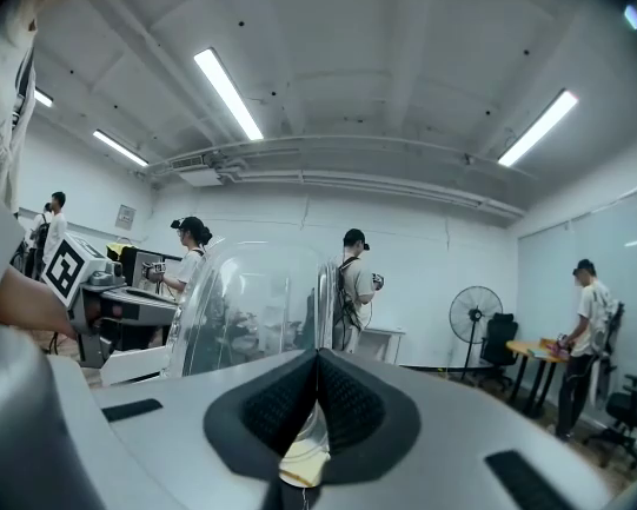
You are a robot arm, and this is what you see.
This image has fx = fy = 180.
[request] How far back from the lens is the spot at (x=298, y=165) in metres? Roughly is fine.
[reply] About 3.0 m from the camera.
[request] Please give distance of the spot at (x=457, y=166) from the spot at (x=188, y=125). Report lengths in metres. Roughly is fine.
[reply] 4.7 m
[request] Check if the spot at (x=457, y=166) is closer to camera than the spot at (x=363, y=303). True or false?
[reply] False.
